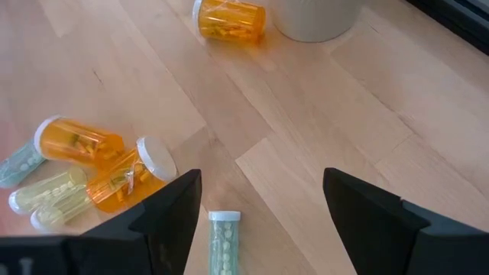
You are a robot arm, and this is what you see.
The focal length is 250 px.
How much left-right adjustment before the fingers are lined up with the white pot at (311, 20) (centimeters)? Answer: From here, 5.0 centimeters to the right.
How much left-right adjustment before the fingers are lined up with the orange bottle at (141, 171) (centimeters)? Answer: From here, 10.0 centimeters to the left.
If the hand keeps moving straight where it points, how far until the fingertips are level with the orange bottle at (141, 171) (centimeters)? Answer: Looks like 9.1 centimeters.
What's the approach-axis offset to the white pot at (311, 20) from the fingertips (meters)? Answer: That'd be 0.156 meters.
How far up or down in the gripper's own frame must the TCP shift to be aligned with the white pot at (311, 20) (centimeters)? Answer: It's 7.8 centimeters up in the gripper's frame.
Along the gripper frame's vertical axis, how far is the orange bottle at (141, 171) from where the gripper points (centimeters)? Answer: It's 4.6 centimeters down in the gripper's frame.
